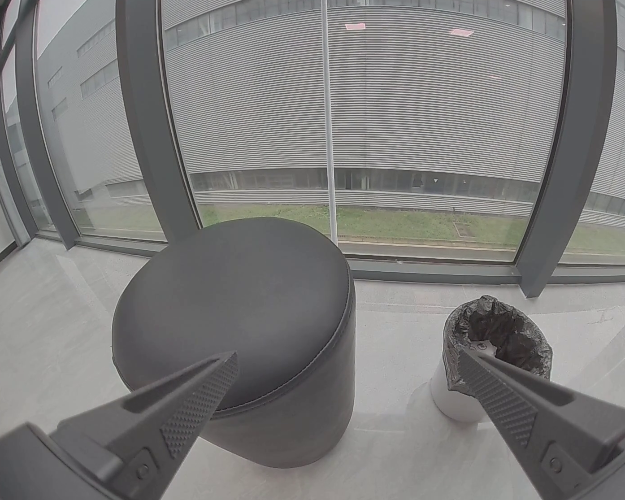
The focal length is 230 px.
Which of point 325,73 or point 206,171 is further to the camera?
point 206,171

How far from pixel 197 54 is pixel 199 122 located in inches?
9.88

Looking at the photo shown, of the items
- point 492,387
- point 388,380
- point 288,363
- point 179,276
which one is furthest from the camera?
point 388,380

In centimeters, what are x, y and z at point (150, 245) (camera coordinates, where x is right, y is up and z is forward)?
(-90.7, 1.4, 118.3)

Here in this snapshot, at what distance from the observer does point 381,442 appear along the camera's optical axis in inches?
16.99

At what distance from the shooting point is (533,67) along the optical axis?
38.4cm

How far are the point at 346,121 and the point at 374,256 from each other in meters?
0.522

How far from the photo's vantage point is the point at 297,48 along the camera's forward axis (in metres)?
0.565

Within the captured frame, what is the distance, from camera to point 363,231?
874 millimetres

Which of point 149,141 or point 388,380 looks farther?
point 149,141

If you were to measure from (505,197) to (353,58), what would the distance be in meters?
0.697

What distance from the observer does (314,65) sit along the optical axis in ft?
1.923

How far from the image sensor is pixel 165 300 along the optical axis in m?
0.246

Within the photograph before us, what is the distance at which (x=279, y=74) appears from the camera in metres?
0.625

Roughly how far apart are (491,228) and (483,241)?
6.3cm

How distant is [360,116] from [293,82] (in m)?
0.241

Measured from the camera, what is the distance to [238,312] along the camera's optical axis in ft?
0.738

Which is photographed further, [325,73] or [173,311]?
[325,73]

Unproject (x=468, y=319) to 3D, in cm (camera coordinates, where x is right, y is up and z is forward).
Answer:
(33.2, -15.4, 42.4)

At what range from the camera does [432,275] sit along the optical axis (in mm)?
807

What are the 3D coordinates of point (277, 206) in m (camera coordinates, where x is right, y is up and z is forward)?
(-0.139, 0.168, 0.904)

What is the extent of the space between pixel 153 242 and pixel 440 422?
1.502m

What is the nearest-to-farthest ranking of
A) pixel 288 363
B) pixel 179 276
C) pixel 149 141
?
pixel 288 363, pixel 179 276, pixel 149 141
